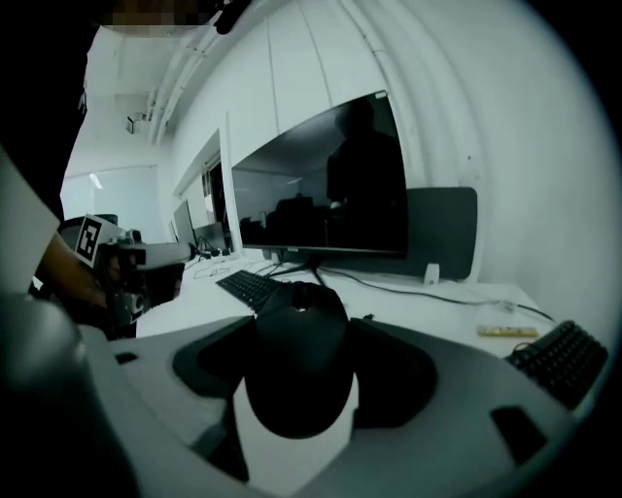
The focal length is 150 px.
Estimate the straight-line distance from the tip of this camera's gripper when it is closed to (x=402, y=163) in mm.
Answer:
324

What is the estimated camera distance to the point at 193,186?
173.5cm

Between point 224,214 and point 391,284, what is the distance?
6.135 ft

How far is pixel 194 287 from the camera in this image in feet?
1.72

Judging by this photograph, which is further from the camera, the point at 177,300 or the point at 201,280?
the point at 201,280

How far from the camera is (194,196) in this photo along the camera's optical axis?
5.852 feet

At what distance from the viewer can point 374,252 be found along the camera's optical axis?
315 mm

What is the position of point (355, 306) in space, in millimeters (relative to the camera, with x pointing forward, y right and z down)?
(316, 114, 135)

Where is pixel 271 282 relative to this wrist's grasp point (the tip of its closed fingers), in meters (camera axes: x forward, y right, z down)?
(0.340, -0.099, 0.055)

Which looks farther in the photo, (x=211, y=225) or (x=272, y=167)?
(x=211, y=225)

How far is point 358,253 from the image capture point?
1.113 ft

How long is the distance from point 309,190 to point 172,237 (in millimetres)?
2596

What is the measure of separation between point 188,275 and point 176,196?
2.56 meters

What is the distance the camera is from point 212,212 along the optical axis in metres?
1.60

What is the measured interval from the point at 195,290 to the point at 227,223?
140.9 centimetres

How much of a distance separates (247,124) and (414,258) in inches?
44.43

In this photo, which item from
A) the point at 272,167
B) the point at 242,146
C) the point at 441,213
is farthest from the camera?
the point at 242,146

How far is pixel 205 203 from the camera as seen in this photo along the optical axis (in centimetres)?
162.8

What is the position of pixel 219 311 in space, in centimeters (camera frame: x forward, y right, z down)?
(35.5, -23.8, 17.6)

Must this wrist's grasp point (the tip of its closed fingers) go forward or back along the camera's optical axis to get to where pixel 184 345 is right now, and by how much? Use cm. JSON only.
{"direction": "back", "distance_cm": 5.0}

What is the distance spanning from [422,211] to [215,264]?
40.58 inches

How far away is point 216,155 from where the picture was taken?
127.6 cm

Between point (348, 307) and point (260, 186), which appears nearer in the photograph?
point (348, 307)

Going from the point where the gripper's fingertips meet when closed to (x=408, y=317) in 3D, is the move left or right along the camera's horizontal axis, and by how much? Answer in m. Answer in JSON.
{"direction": "right", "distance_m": 0.216}

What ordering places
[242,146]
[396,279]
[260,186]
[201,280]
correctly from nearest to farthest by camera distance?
[396,279] < [260,186] < [201,280] < [242,146]

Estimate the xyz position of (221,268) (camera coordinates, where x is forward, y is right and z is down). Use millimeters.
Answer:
(731, -456, 113)

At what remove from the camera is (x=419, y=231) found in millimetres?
334
